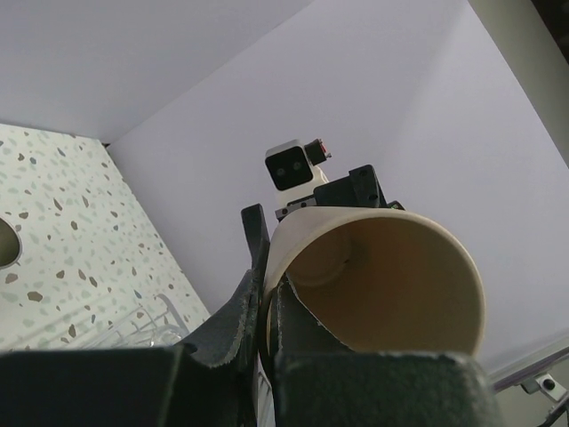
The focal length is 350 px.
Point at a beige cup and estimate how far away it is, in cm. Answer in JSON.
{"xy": [384, 276], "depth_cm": 18.5}
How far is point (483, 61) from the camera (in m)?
0.812
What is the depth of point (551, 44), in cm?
238.3
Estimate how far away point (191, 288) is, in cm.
87.4
